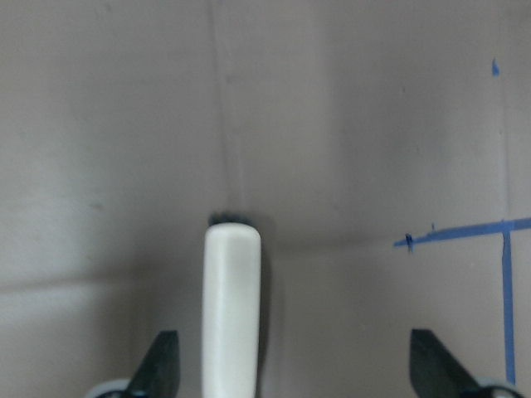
aligned with the brush handle at (231, 277) within 2 centimetres?
[A] No
[B] Yes
-> A
How far ahead along the tool axis is the brush handle at (231, 277) from the TCP?
[A] 10 centimetres
[B] 5 centimetres
-> A
